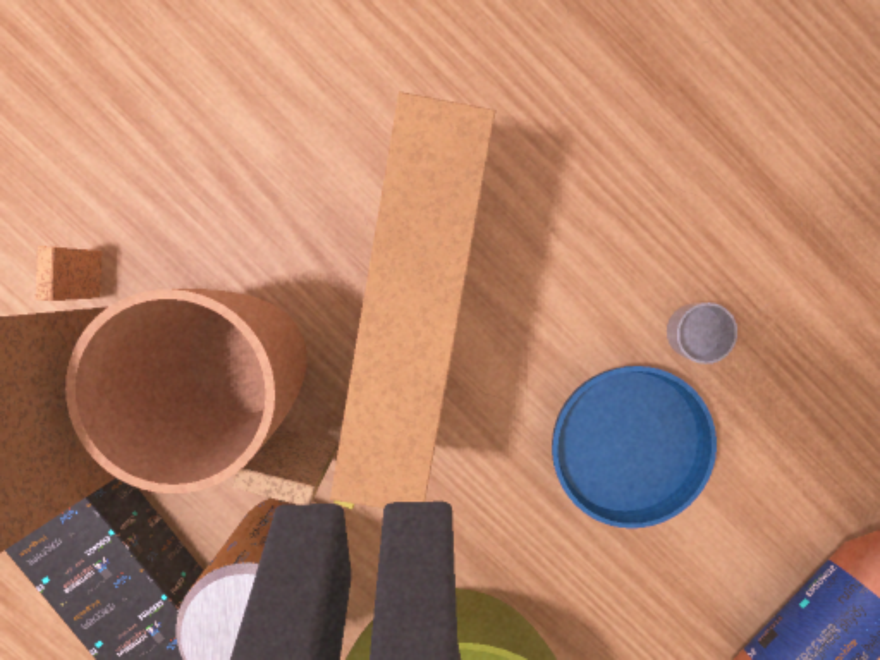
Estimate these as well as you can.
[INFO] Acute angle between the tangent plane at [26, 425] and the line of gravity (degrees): 0
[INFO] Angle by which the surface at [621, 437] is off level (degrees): 0
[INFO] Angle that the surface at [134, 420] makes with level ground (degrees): 88
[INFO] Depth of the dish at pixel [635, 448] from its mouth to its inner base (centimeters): 1.5
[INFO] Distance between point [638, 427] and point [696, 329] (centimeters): 7.7
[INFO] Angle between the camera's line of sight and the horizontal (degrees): 85
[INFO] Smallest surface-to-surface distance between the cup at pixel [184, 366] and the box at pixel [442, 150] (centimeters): 3.3
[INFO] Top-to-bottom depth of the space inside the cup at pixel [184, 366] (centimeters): 12.3
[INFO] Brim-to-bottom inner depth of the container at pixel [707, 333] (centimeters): 1.7
